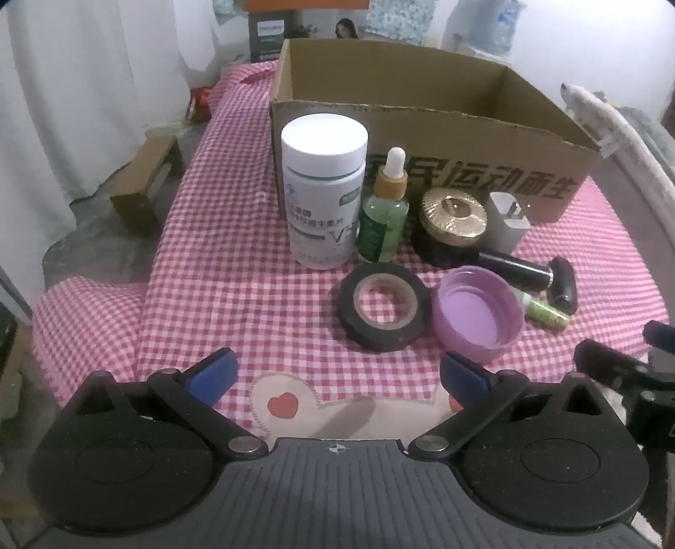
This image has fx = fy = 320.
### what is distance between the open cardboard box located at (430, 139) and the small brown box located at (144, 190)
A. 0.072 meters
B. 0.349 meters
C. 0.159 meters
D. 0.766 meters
D. 0.766 meters

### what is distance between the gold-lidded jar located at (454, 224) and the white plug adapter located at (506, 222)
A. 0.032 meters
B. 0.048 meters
B. 0.048 meters

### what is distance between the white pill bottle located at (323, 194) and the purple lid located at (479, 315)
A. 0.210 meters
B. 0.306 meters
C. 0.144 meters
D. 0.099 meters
C. 0.144 meters

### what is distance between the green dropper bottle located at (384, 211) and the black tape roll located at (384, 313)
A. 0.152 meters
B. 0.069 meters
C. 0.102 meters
B. 0.069 meters

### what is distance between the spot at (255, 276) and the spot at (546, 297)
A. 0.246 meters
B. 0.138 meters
A. 0.246 meters

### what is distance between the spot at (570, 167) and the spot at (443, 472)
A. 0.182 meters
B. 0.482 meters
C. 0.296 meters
C. 0.296 meters

